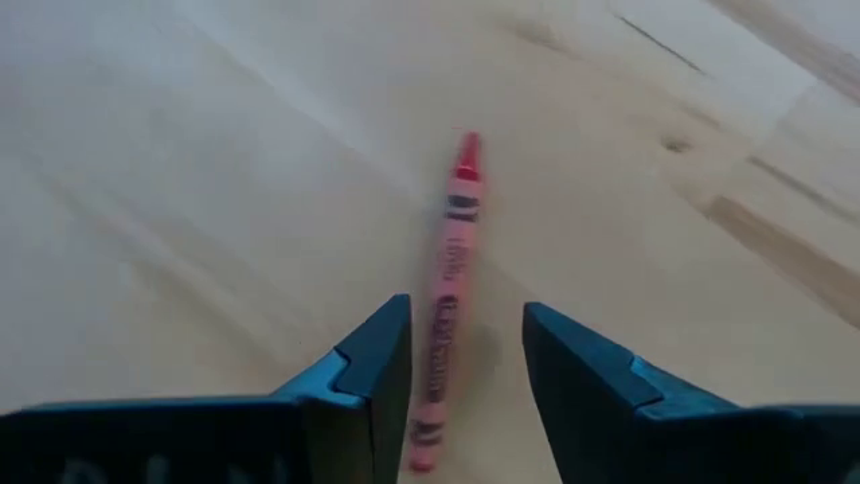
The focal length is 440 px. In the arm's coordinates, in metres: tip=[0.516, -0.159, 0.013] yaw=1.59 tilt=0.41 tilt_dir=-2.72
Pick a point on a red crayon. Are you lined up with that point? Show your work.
Red crayon: at (446, 288)
Where the gripper would land: (483, 309)
Offset right in the picture: about -0.010 m
Offset up in the picture: about 0.006 m
Picture right, in the arm's axes = (cos(yaw), sin(yaw)) = (cos(1.59), sin(1.59)) = (-0.019, 1.000)
Picture up, in the arm's axes = (-sin(yaw), cos(yaw)) = (-1.000, -0.019)
Move = offset right * picture right + offset up * picture up = -0.010 * (-0.019, 1.000) + 0.006 * (-1.000, -0.019) = (-0.006, -0.010) m
New position = tip + move = (0.516, -0.159) + (-0.006, -0.010) = (0.510, -0.169) m
Length of the move = sqrt((-0.006)^2 + (-0.010)^2) = 0.012 m
Lined up (within 0.02 m)? 0.012 < 0.02, so yes
